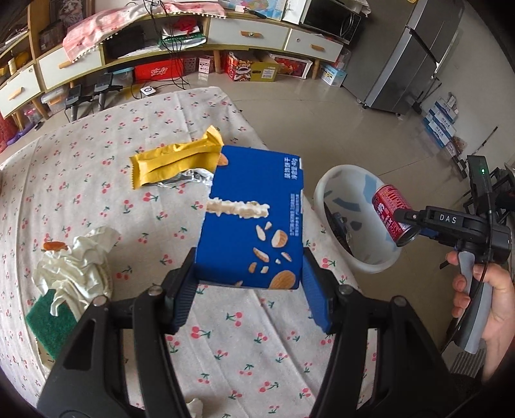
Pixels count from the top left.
Which is farther out, the blue cracker box or the can?
=> the can
I'd like to know the width of the blue cracker box. A rough figure will do.
=> around 0.06 metres
Which of the yellow wrapper and the white trash bin is the camera farther from?
=> the white trash bin
Based on this photo, what's the distance between the cherry-print cloth at pixel x=97, y=199 and the white trash bin at pixel x=325, y=186? A rough figure will do.
=> around 0.31 metres
